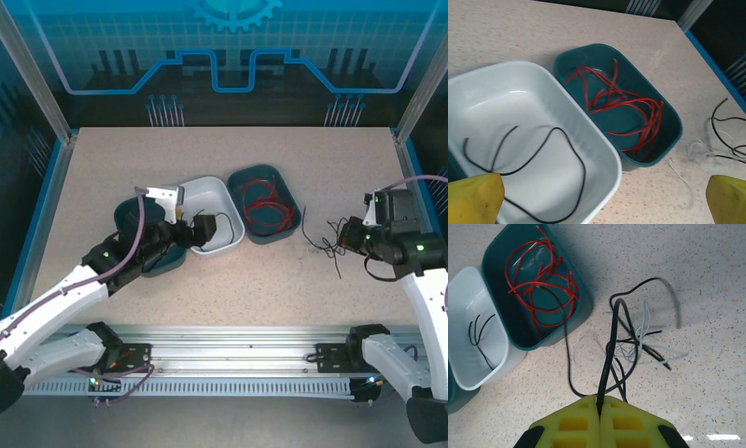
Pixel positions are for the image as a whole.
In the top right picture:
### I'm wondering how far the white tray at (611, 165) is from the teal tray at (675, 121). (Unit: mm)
approximately 165 mm

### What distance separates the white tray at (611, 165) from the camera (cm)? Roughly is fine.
approximately 29 cm

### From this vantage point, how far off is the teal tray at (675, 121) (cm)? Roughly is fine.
approximately 38 cm

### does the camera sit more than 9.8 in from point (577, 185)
yes

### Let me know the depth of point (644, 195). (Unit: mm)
approximately 345 mm

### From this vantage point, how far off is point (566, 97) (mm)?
approximately 317 mm

